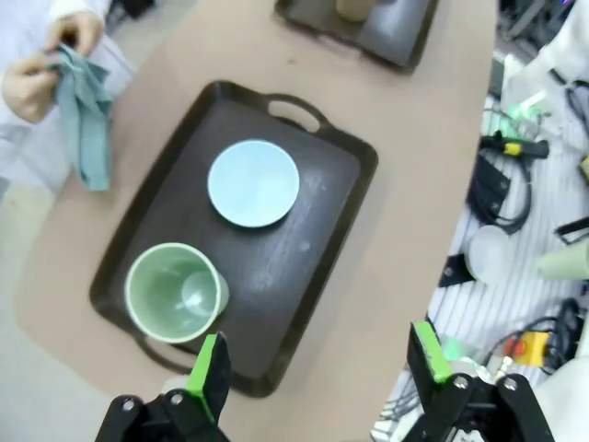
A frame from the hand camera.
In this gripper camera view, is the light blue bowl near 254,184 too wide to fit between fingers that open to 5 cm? Yes
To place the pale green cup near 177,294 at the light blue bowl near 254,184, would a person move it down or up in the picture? Up
